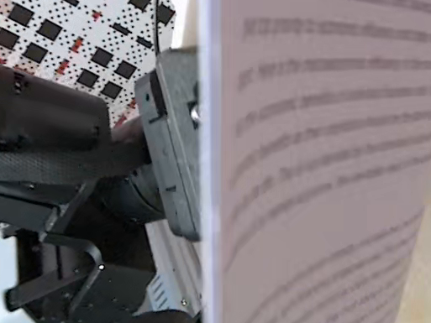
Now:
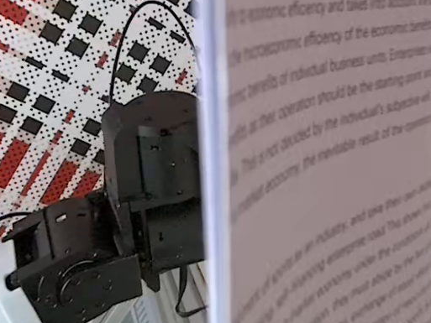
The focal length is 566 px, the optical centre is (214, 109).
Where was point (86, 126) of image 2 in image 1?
[95, 56]
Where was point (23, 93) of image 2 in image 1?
[27, 17]
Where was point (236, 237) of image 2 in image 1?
moved
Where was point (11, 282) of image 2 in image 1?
moved
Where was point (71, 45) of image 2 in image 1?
out of view
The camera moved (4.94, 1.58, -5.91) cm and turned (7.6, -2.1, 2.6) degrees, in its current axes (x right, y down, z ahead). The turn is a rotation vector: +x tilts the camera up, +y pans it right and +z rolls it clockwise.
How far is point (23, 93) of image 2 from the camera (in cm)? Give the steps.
In image 1: (27, 17)
Lens distortion: small, but non-square pixels can throw off triangulation
Estimated depth: about 67.8 cm
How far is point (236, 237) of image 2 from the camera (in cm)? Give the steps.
In image 1: it moved, so can't triangulate
Estimated depth: about 7.7 cm
